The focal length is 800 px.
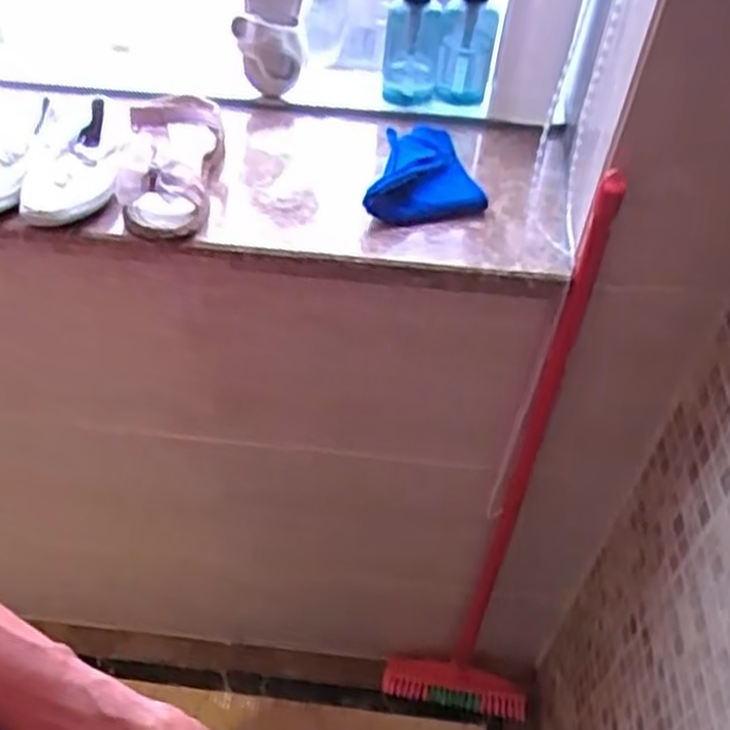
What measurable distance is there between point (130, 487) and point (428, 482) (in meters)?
0.441

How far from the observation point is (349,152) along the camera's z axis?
0.922 meters

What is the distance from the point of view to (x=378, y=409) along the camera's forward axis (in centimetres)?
93.9

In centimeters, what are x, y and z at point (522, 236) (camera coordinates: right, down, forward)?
(15.2, -12.2, 80.9)

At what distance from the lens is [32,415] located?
1.032 meters

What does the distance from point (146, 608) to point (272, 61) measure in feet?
2.924

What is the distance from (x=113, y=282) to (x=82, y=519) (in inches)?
20.47

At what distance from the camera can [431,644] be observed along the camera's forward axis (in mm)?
1258

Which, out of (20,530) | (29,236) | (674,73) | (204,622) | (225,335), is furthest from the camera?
(204,622)

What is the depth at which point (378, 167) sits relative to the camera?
913 millimetres

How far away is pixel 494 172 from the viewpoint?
89.4cm

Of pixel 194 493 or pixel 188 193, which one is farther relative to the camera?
pixel 194 493

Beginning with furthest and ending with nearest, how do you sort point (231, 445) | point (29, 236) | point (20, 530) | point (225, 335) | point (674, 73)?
point (20, 530) > point (231, 445) > point (225, 335) > point (29, 236) > point (674, 73)

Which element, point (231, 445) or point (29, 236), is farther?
point (231, 445)

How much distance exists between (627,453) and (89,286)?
60.9 cm

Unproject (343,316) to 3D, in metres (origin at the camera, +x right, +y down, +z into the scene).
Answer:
(-0.024, -0.048, 0.835)

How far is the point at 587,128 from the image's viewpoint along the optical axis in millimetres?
762

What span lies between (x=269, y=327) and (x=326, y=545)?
17.20 inches

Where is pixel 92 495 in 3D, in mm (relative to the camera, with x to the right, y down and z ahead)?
(-404, 193, 1157)

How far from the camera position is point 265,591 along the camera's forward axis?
1.264 m

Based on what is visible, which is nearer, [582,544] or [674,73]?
[674,73]

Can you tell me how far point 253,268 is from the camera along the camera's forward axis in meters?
0.789

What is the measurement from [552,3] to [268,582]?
87.2 centimetres
